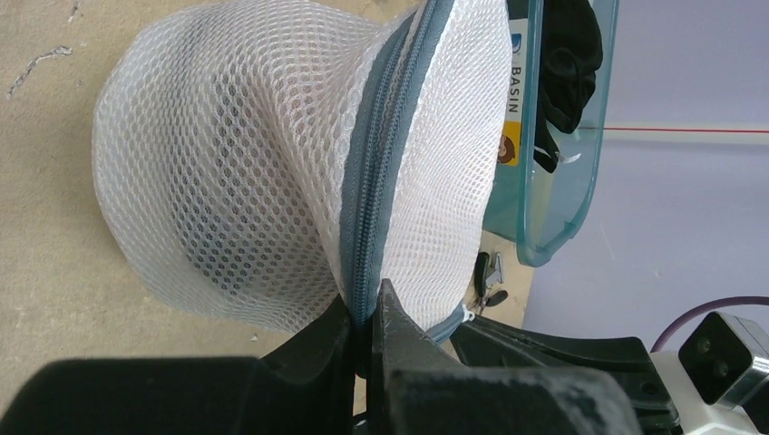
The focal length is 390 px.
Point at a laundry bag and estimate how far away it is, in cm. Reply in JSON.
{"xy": [297, 121], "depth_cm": 10.8}
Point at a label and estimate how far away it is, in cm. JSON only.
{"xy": [508, 158], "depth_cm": 36.4}
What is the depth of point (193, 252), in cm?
13.8
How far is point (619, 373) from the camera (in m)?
0.22
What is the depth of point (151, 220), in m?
0.14
